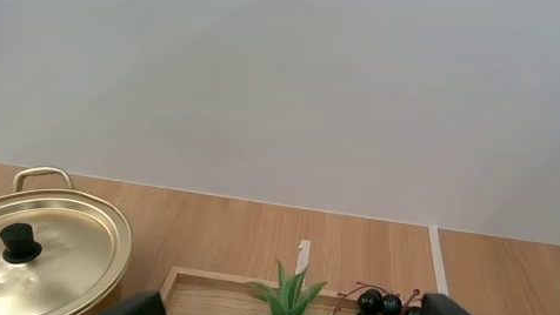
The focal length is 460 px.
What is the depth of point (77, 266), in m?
0.386
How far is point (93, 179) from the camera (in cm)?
58.6
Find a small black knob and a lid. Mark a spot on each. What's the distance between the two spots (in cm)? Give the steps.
Small black knob: at (21, 249), depth ≈ 37.3 cm
Lid: at (48, 250), depth ≈ 39.0 cm
Offset in the image plane ≈ 1.2 cm
Depth offset = 39.0 − 37.3 = 1.7 cm
Distance = √(offset in the image plane² + depth offset²) = √(1.2² + 1.7²) = 2.1 cm
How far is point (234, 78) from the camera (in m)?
0.494
